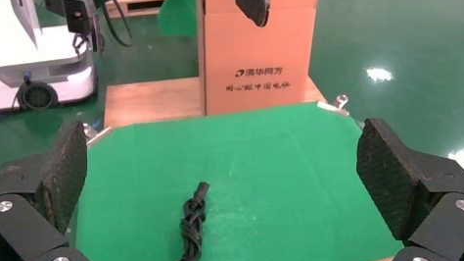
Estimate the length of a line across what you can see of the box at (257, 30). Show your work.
Real size ≈ 35.5 cm
Edges: (198, 32), (312, 29)
Size in pixels = √((312 − 198)² + (32 − 29)²) = 114 px
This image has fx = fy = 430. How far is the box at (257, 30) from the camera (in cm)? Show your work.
Depth = focal length × real size / size in pixels = 430 × 35.5 / 114 = 133.9 cm
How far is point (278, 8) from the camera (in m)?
1.284
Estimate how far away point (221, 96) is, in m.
1.441
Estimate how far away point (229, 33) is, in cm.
131.6
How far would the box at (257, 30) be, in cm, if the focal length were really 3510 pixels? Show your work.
Depth = focal length × real size / size in pixels = 3510 × 35.5 / 114 = 1093.0 cm
